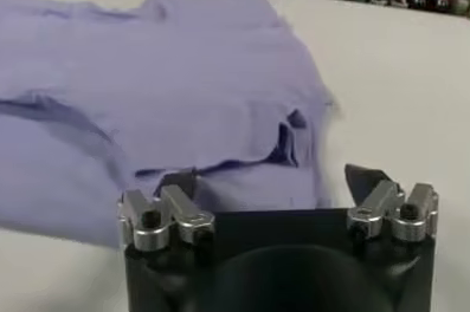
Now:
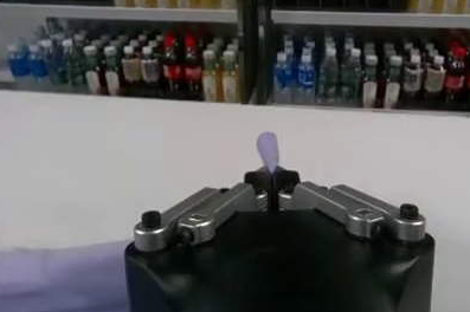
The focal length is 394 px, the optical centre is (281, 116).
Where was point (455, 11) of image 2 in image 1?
out of view
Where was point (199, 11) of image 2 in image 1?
out of view
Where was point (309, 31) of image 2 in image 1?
out of view
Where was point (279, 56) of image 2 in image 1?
out of view
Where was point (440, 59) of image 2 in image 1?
out of view
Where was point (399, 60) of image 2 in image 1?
out of view
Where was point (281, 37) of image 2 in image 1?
out of view
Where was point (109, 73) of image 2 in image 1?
out of view
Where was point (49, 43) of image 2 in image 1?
out of view
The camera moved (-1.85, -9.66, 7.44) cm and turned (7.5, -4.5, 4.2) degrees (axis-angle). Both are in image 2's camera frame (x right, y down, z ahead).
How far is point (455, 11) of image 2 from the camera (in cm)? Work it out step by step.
In image 1: out of view, so can't triangulate
Depth by eye ~ 122.9 cm
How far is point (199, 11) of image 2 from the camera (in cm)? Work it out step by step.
In image 1: out of view, so can't triangulate
Depth by eye ~ 126.6 cm
